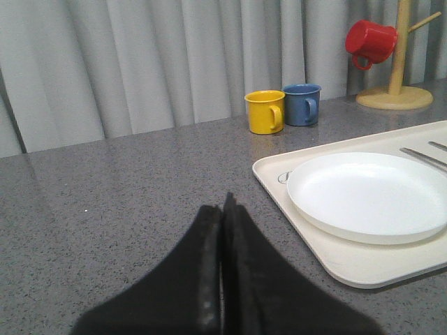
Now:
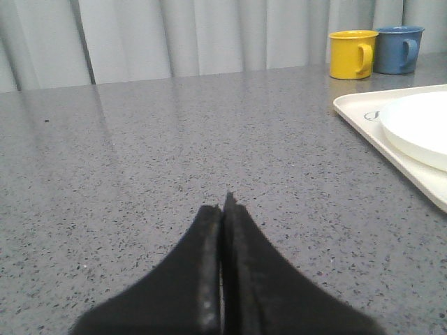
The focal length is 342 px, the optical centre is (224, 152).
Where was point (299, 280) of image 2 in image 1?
on the gripper
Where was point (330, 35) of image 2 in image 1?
[245, 96]
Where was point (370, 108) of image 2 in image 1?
[282, 169]
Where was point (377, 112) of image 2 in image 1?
[287, 173]
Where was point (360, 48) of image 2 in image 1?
[271, 110]
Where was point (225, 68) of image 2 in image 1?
[156, 126]
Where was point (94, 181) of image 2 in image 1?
[44, 281]
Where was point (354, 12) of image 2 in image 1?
[265, 72]
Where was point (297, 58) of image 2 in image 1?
[221, 112]
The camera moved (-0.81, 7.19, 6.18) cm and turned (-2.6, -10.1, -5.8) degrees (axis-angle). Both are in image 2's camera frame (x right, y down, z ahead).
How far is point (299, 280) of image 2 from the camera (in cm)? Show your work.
Same point in image 1: it moves with the camera, so can't triangulate
Depth ≈ 7.1 cm
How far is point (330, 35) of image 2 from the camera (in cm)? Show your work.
Same point in image 1: (245, 96)
Lens distortion: small
With the camera's turn undone = (245, 96) rotated by (2.6, 10.1, 5.8) degrees = (314, 84)
Disparity in y = 84 − 35 = 49 px
Pixels from centre = 84 − 152 = -68 px
Depth = (focal length × move down − pixels from centre × move ahead) ÷ disparity = (342 × 7.19 − (-68) × 6.18) ÷ 49 = (2458.98 − (-420.24)) ÷ 49 = 2879.22 ÷ 49 = 58.8 cm
